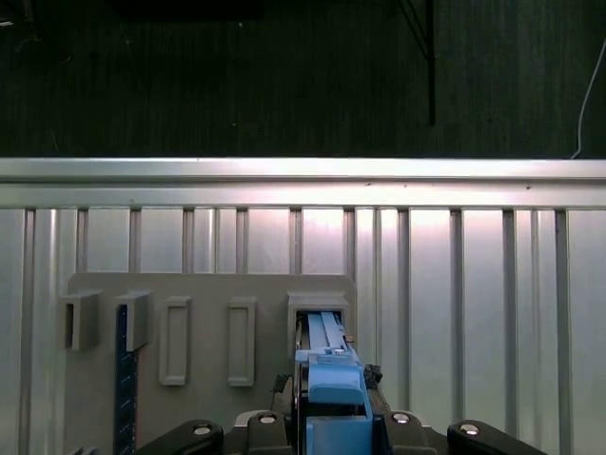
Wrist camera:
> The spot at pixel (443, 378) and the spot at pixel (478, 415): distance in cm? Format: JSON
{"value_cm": 3.7}
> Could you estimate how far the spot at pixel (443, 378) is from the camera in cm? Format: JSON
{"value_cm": 27.5}
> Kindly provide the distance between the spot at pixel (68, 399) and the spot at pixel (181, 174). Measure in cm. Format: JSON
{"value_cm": 17.9}
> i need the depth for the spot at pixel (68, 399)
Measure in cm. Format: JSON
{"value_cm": 26.3}
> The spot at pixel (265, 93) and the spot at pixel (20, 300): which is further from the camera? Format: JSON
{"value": "spot at pixel (265, 93)"}
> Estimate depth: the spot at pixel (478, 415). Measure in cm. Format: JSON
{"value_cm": 27.3}
